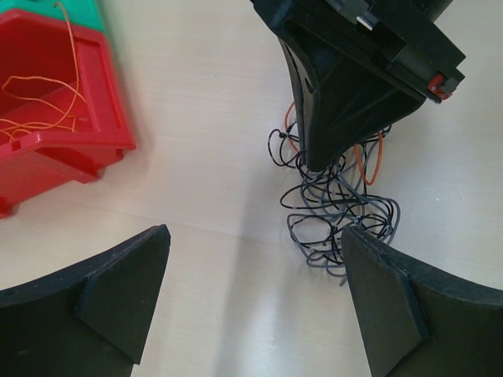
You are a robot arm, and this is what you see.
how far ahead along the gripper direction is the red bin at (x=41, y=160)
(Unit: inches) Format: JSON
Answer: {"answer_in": 3.3}
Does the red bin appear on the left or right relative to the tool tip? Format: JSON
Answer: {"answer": "left"}
